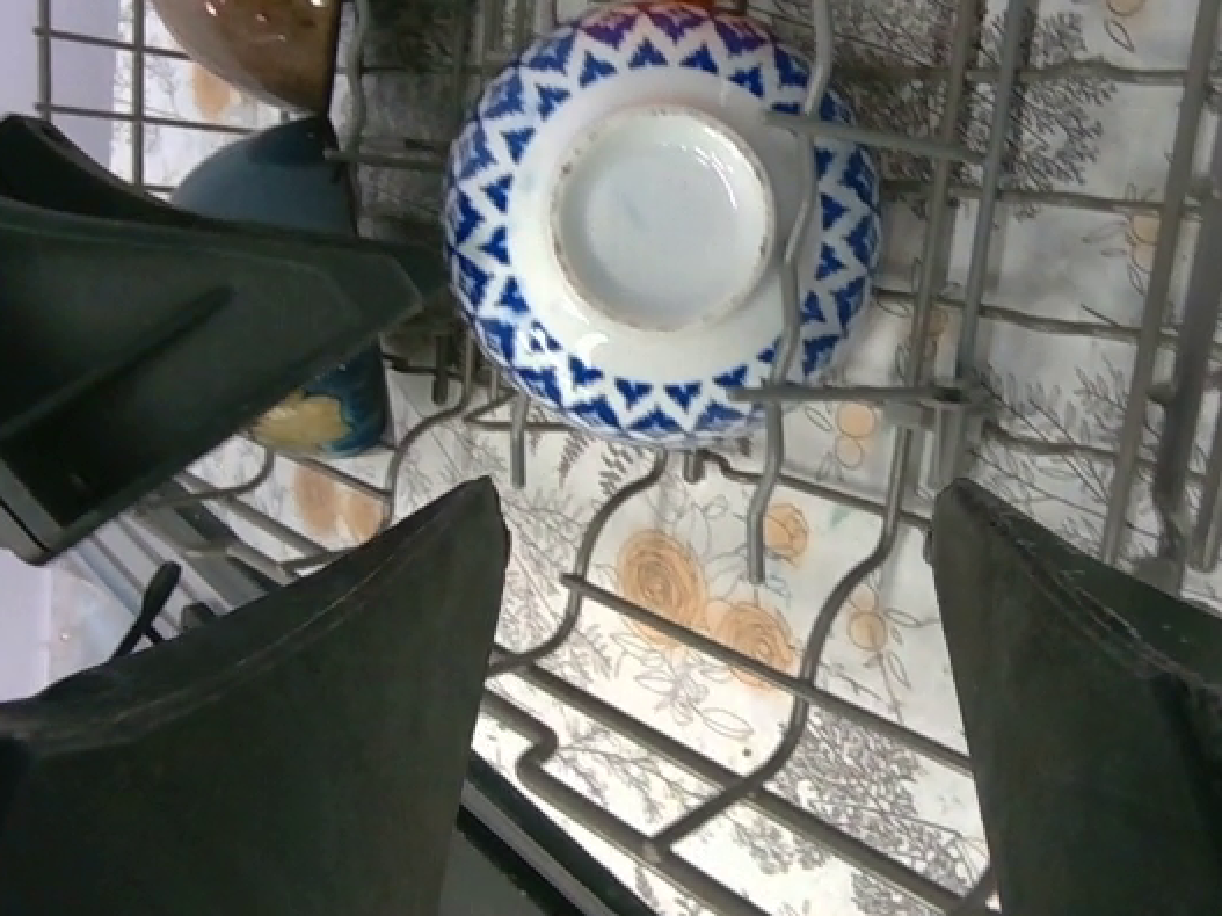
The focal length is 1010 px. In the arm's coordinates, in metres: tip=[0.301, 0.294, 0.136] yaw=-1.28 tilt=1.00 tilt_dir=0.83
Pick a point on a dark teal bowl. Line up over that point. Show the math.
Dark teal bowl: at (272, 182)
Going straight down, the gripper lands at: (1049, 422)
Error right in the picture ~ -0.217 m
Error up in the picture ~ 0.070 m
Picture right, in the arm's axes = (cos(yaw), sin(yaw)) = (cos(-1.28), sin(-1.28)) = (0.287, -0.958)
Picture up, in the arm's axes = (-sin(yaw), cos(yaw)) = (0.958, 0.287)
Move = error right * picture right + error up * picture up = -0.217 * (0.287, -0.958) + 0.070 * (0.958, 0.287) = (0.005, 0.228) m
New position = tip + move = (0.301, 0.294) + (0.005, 0.228) = (0.306, 0.522) m
Length of the move = sqrt(0.005**2 + 0.228**2) = 0.228 m
Lined up already (within 0.02 m)? 0.228 >= 0.02, so no
